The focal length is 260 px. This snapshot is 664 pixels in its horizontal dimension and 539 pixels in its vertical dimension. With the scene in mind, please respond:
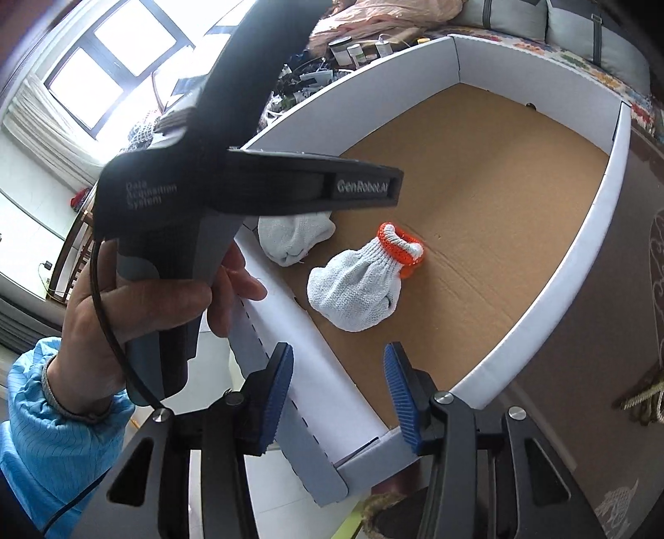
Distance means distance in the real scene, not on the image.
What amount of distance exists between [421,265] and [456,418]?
0.156 metres

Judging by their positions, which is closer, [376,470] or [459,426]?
[459,426]

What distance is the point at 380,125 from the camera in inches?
11.75

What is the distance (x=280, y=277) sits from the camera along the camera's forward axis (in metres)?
0.249

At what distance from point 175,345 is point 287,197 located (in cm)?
8.6

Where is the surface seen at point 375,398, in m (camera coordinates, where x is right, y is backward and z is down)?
(0.030, -0.179, 0.086)

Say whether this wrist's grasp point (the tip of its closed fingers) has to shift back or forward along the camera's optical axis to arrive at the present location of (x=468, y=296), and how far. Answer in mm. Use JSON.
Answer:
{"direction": "forward", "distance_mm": 54}

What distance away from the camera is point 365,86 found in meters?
0.246

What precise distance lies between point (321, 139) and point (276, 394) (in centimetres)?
28.5

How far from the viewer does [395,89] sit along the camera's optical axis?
0.266 m

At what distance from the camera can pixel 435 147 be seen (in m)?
0.254

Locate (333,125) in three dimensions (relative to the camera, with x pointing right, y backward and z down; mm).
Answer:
(-4, -267, -193)

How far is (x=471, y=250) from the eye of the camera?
196 millimetres

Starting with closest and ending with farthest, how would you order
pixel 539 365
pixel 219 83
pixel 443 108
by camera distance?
1. pixel 219 83
2. pixel 539 365
3. pixel 443 108

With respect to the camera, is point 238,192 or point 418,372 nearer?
point 238,192

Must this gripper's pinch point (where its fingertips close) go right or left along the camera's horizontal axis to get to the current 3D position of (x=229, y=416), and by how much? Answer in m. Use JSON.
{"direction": "left", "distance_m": 0.035}

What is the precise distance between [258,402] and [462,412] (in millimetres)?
70

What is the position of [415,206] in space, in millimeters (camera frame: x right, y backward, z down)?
(77, -233, -76)

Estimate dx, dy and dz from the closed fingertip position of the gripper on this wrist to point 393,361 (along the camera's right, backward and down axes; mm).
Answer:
(24, 22, -2)

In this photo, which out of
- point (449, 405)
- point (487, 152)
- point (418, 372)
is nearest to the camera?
point (449, 405)

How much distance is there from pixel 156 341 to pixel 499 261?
9.40 inches

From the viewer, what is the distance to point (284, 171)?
2.41 inches

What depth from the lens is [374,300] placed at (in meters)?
0.170

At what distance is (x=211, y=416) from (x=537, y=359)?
210 mm

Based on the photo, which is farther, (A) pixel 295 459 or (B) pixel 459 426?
(A) pixel 295 459

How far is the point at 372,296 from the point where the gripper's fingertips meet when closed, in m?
0.054

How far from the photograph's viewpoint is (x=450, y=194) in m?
0.224
